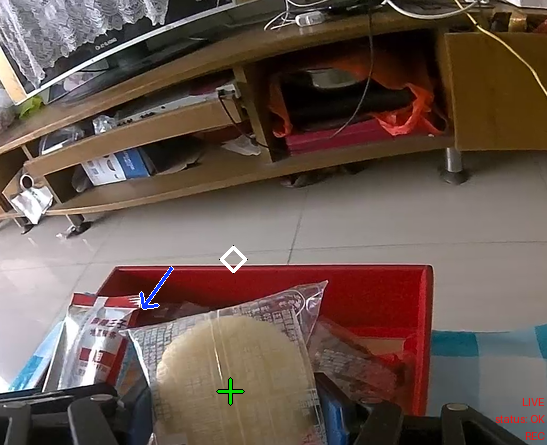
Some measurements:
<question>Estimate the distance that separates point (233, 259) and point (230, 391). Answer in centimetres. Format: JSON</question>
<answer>{"estimate_cm": 76}</answer>
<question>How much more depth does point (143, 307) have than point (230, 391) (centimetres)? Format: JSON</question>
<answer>{"estimate_cm": 26}</answer>
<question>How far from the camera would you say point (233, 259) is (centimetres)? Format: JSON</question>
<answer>{"estimate_cm": 87}</answer>
